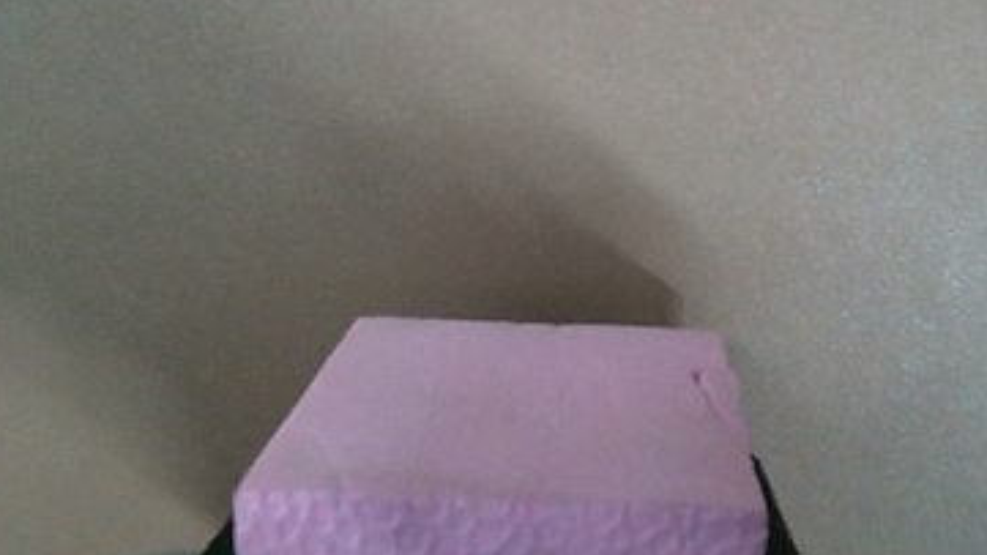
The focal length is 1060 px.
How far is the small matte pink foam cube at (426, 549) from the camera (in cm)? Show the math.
Physical size: about 5.8 cm
Opposite edges: (239, 549), (761, 549)
Apparent size = 761 - 239 = 522 px
Distance = focal length * physical size / apparent size = 1060 * 5.8 / 522 = 11.8 cm
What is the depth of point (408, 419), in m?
0.133
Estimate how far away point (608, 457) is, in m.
0.126
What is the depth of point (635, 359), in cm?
15.8
